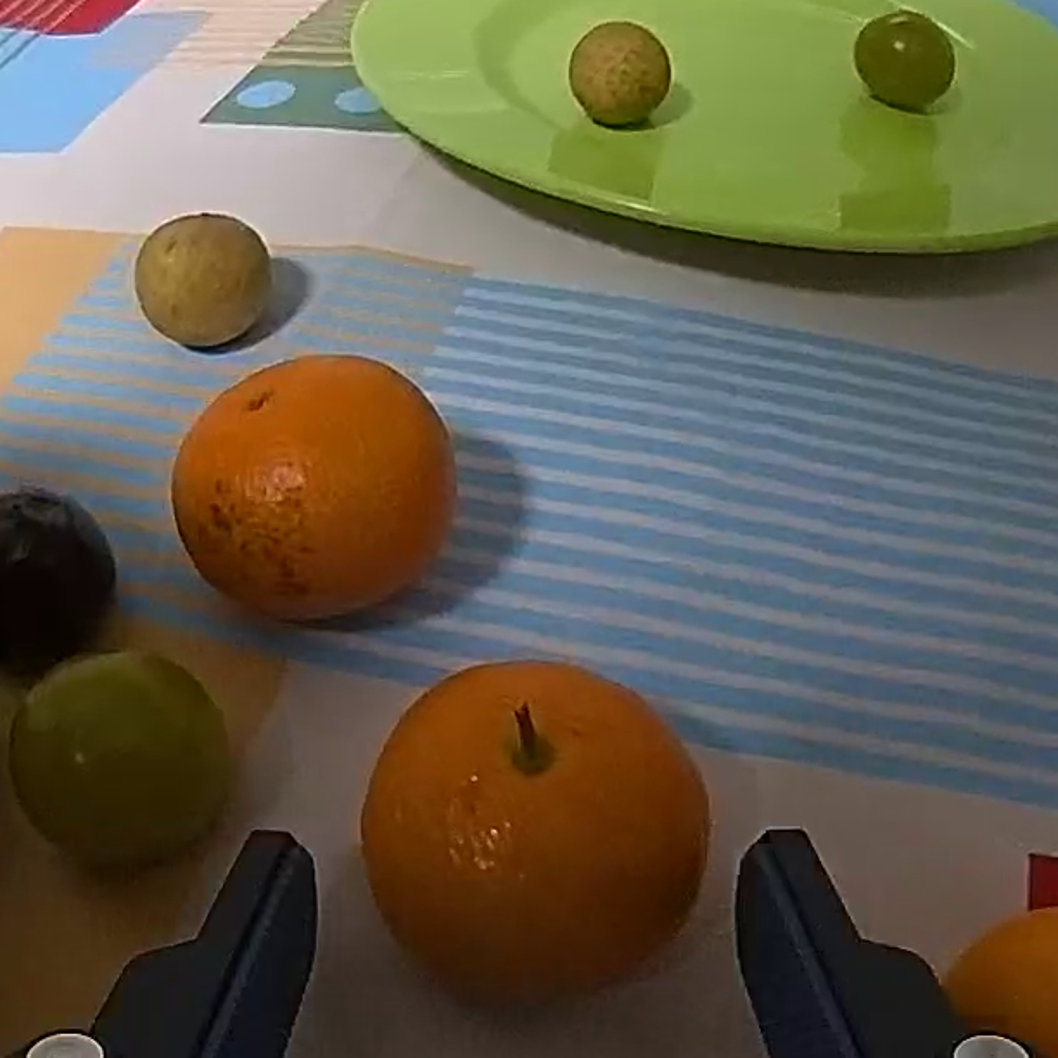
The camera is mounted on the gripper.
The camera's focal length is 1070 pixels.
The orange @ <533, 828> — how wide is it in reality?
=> 1.5 inches
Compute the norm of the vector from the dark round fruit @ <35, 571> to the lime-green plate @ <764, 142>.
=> 7.8 inches
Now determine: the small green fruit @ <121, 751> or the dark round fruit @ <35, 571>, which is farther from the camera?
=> The dark round fruit
